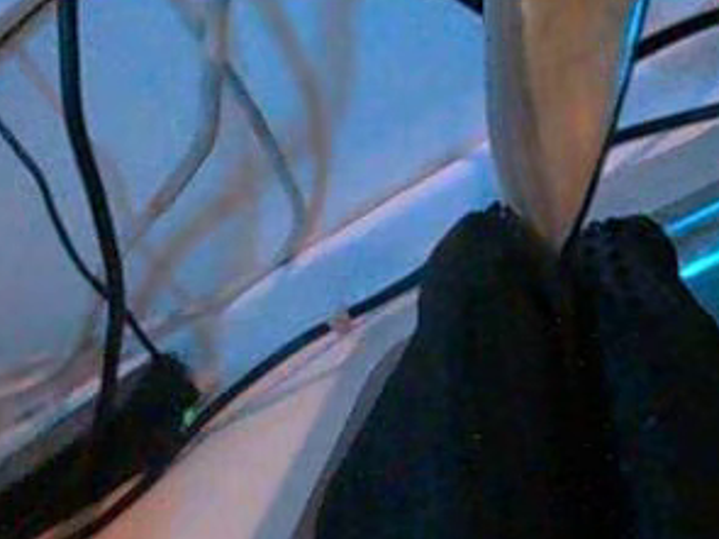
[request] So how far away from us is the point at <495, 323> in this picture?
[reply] 77mm.
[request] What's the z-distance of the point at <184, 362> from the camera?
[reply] 516mm.
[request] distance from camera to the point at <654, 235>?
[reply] 89mm.
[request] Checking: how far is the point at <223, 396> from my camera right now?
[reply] 466mm.
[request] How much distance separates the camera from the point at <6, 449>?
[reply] 584mm.
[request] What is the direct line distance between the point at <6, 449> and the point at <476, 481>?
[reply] 567mm.
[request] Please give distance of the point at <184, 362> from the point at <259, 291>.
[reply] 66mm.
